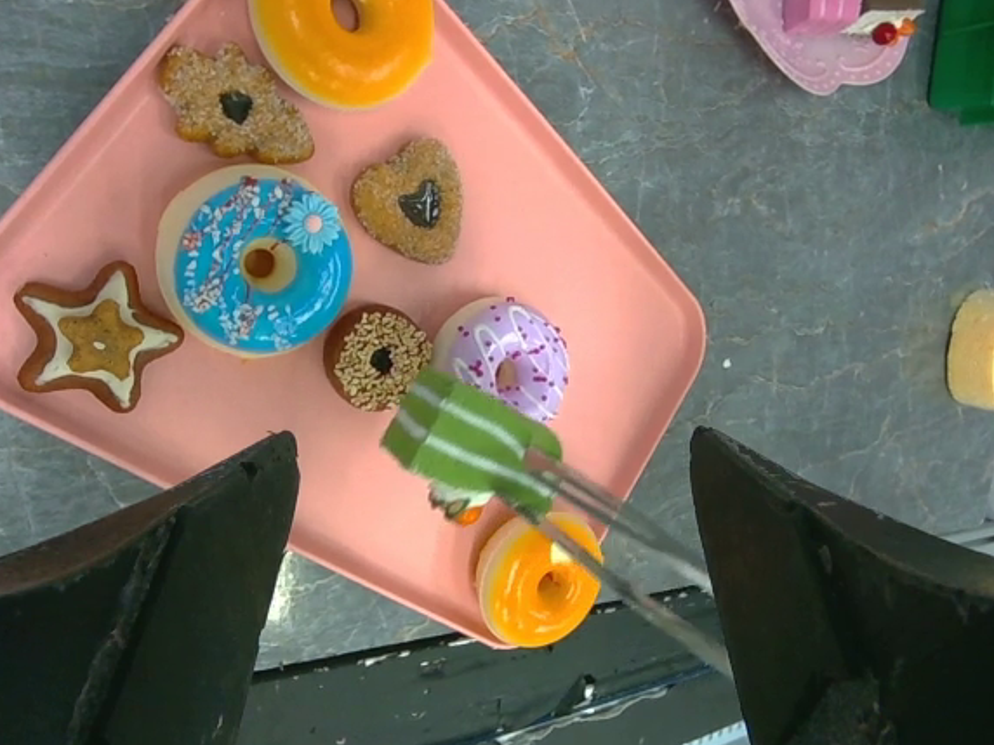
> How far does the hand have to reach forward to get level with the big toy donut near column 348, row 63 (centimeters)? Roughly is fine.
16 centimeters
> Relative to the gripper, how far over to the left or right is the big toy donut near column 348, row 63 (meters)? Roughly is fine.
0.05 meters left
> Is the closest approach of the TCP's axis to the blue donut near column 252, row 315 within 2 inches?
no
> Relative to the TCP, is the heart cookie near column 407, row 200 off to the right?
no
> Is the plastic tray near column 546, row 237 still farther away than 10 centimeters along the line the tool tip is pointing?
yes
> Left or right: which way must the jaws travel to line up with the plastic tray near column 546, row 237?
right
